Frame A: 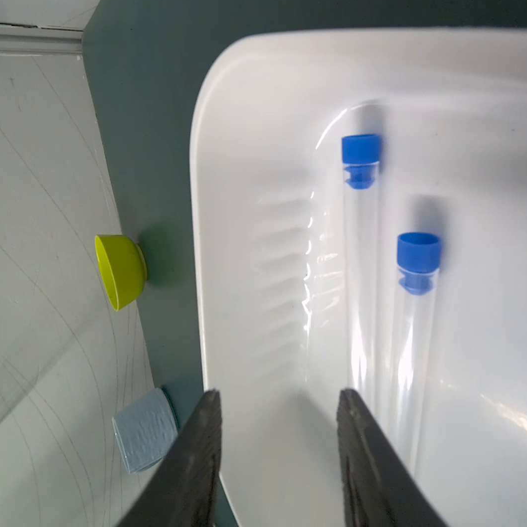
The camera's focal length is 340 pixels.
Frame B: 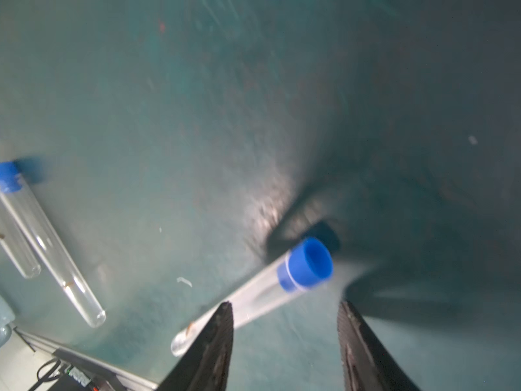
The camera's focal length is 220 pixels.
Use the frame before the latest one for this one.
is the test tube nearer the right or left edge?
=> right
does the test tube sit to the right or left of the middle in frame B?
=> left
